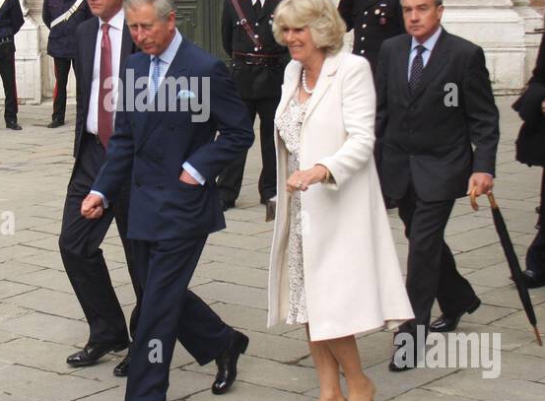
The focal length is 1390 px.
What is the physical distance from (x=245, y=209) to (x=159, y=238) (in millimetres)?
5068

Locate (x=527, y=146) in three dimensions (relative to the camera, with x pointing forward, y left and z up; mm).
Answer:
(7511, -1349, 290)

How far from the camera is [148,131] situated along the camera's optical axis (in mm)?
5934

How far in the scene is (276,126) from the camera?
19.4ft

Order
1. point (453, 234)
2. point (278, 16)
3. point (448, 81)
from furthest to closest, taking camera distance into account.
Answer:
point (453, 234) → point (448, 81) → point (278, 16)

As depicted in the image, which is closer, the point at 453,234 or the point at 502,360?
the point at 502,360

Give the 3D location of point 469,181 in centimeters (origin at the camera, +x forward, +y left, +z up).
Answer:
(681, -95, 9)

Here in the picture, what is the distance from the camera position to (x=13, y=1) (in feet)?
48.3

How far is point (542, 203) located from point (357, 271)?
2.36m

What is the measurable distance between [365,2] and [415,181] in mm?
3935

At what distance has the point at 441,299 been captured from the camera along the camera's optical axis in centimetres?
737

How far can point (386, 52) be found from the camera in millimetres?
7098

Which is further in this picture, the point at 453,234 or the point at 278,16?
the point at 453,234

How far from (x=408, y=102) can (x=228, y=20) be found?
4.14 m

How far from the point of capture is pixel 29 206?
10789mm

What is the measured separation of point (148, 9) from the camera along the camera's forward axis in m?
5.88

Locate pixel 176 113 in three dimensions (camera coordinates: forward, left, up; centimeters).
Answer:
(587, 40, 37)

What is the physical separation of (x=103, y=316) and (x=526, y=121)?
249 cm

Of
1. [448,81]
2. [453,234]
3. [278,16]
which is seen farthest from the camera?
[453,234]

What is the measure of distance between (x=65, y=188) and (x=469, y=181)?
5585mm

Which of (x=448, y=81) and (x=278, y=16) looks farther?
(x=448, y=81)

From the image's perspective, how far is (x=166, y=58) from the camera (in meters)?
6.00

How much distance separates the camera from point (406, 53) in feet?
23.0
